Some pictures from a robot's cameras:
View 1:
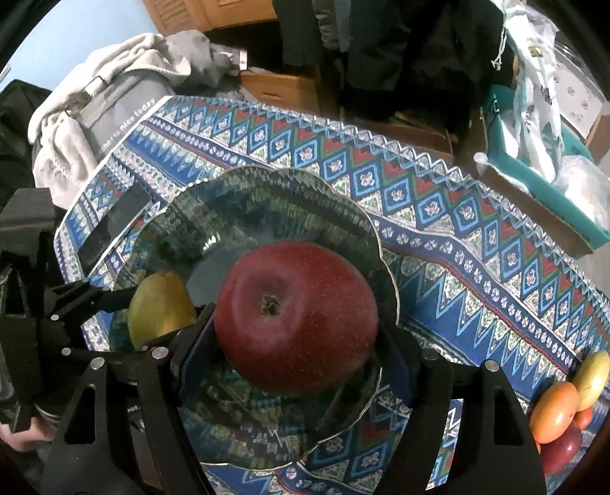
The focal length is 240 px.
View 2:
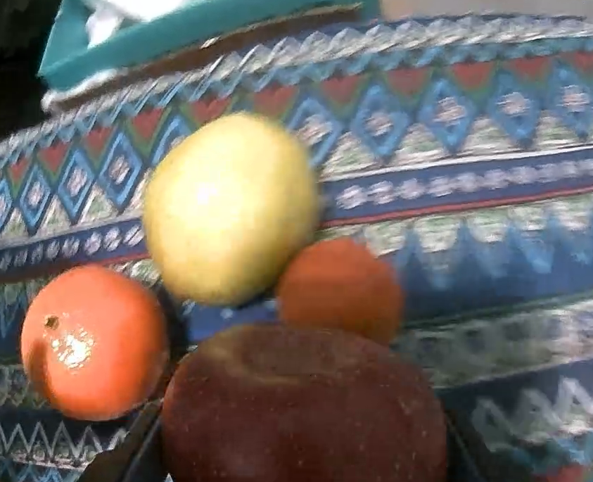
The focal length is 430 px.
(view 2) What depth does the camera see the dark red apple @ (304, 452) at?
It's roughly 7.7cm from the lens.

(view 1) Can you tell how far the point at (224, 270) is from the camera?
Estimated at 21.5cm.

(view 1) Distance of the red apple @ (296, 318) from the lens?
7.7cm.

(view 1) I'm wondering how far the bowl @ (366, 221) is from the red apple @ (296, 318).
Roughly 9.8cm in a straight line.

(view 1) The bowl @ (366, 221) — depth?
The depth is 15.2cm.

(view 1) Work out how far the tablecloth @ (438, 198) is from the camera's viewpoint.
Around 18.9cm.

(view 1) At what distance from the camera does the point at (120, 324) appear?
About 17.1cm from the camera.

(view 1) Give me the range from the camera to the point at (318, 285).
Depth: 8.3cm.

